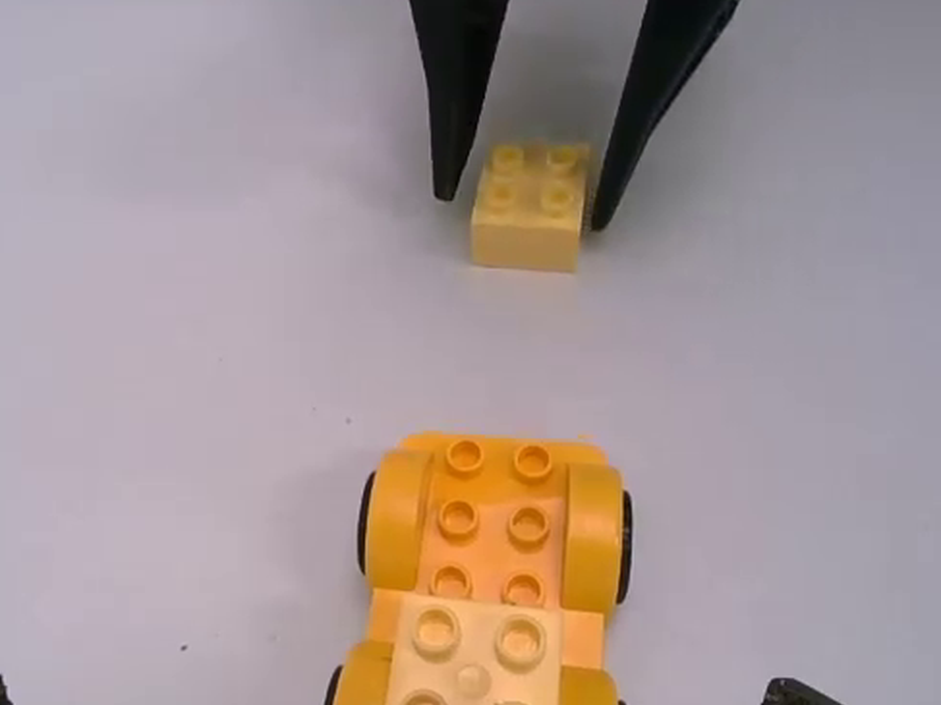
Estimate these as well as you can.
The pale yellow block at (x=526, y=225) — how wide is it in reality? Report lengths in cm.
3.1 centimeters
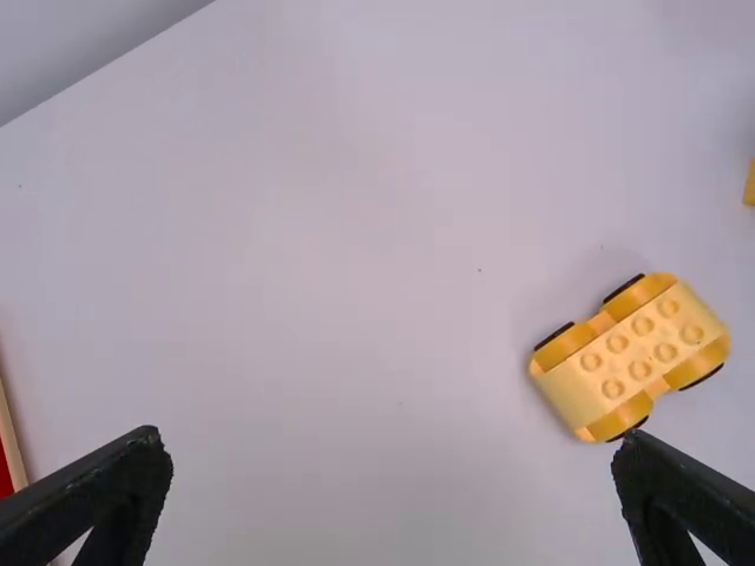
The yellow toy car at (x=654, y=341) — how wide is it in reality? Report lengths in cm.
5.1 centimeters
